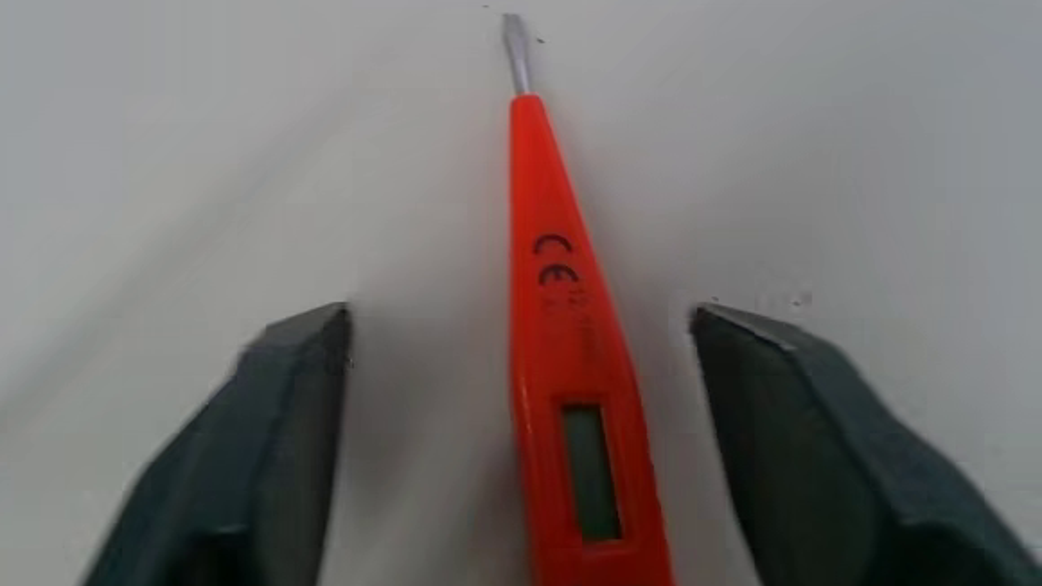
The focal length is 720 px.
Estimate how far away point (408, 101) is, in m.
0.118
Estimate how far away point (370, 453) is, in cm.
9.7
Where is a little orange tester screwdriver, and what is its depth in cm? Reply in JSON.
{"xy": [600, 559], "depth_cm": 8.6}
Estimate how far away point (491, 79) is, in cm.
12.1
